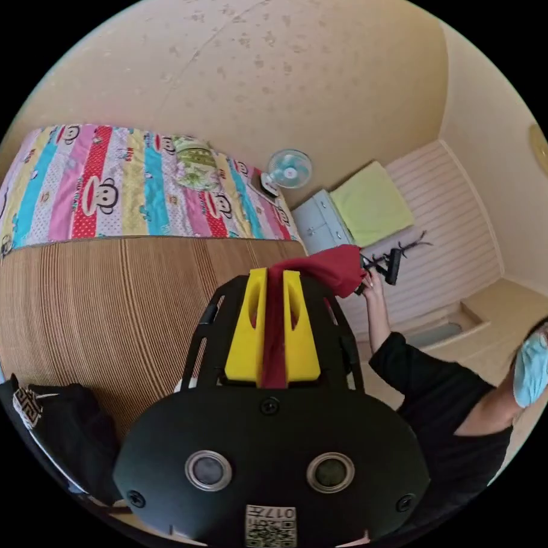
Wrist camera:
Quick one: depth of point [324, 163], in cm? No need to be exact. 198 cm
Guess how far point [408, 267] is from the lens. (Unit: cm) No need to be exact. 244 cm
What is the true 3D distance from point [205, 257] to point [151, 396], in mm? 780 mm
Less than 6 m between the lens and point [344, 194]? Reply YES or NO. YES
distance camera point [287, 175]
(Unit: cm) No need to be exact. 155 cm
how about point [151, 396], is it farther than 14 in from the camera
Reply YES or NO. YES
